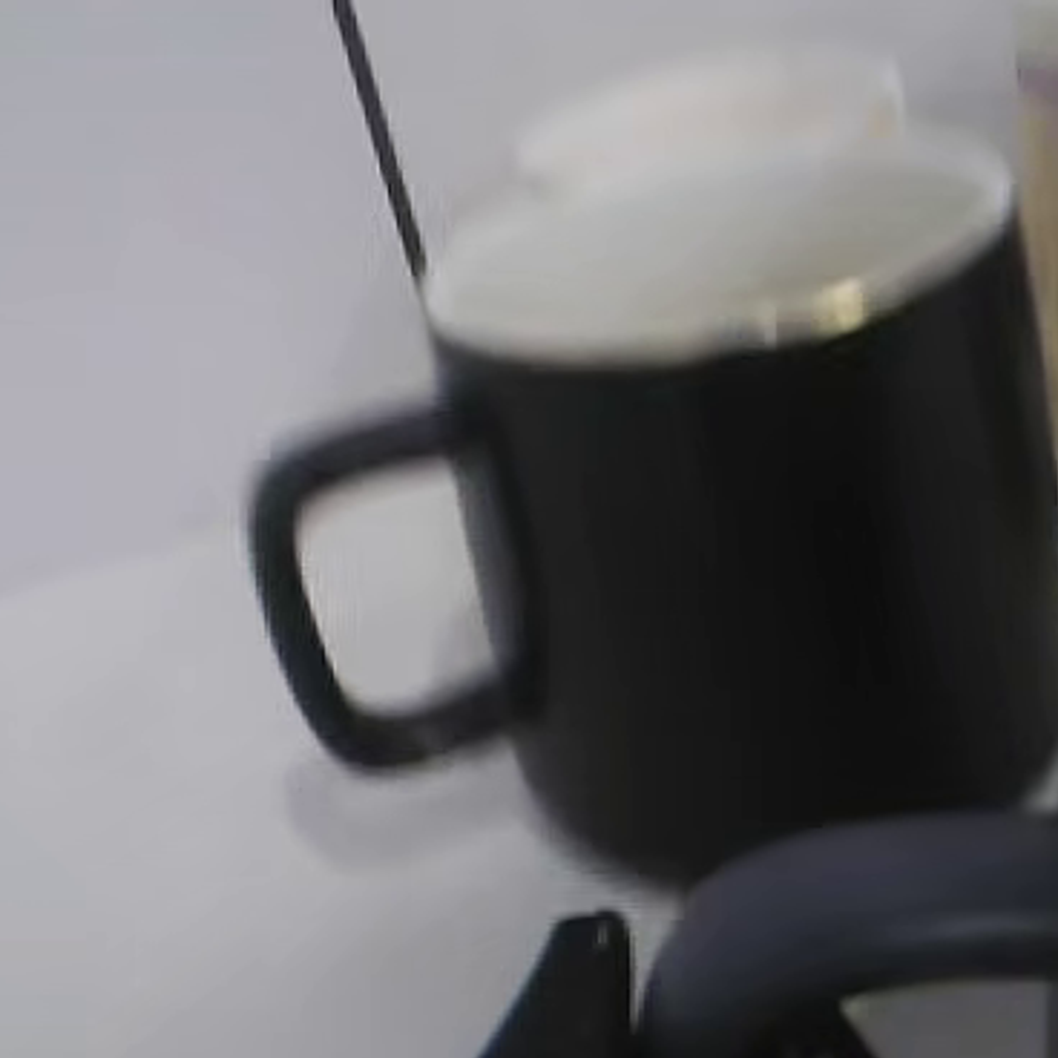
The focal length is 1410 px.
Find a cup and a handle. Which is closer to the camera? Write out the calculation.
Cup: at (737, 424), depth ≈ 16.4 cm
Handle: at (372, 740), depth ≈ 20.4 cm
Comparison: 16.4 < 20.4
Closer: cup
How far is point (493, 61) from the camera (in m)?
0.311
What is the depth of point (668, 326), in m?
0.226
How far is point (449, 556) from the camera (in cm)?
31.2
